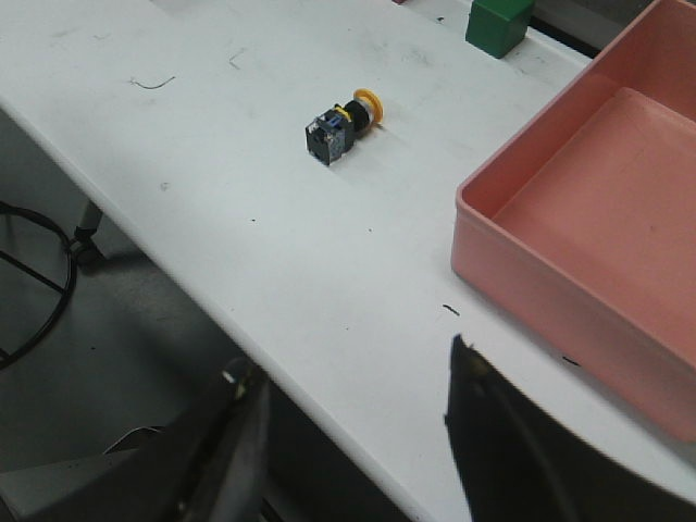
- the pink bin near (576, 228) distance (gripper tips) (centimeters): 41
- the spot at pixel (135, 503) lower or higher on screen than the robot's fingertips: lower
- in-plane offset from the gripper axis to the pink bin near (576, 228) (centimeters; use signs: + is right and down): (20, 8)
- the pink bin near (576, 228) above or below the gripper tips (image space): above
